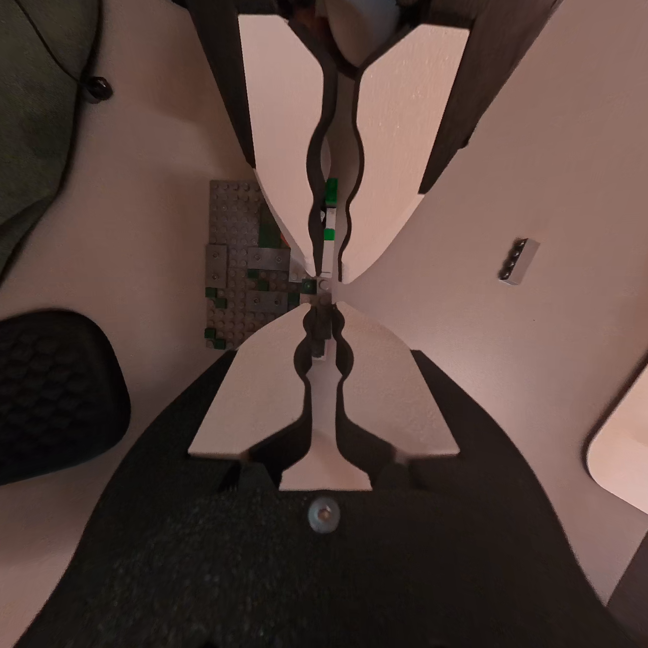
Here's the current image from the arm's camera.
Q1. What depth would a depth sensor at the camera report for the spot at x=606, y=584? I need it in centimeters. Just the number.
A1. 22.0

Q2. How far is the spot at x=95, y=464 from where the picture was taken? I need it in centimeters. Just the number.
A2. 23.5

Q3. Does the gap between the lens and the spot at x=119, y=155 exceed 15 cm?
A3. yep

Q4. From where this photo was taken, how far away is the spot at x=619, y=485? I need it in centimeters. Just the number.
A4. 20.9

